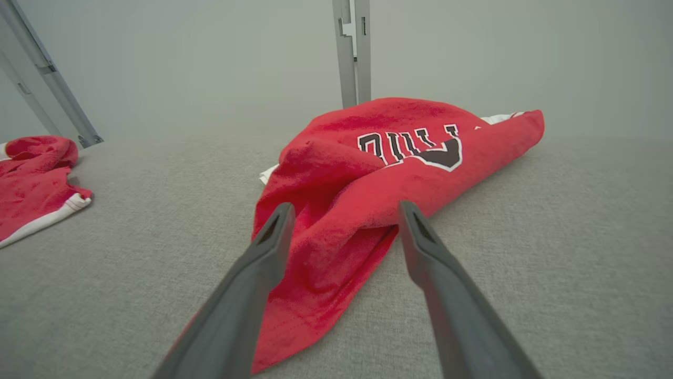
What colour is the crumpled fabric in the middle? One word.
Red
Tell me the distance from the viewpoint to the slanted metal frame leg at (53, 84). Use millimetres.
Approximately 847 mm
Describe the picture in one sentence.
Two open gripper fingers point toward a crumpled red garment with black-and-white lettering on a grey surface, with another red and white piece of fabric at the left edge and metal frame parts behind.
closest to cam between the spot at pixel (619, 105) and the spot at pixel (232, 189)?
The spot at pixel (232, 189)
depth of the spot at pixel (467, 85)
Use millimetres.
Approximately 589 mm
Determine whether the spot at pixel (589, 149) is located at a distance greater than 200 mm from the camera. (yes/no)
Yes
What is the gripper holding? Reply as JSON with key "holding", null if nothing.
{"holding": null}
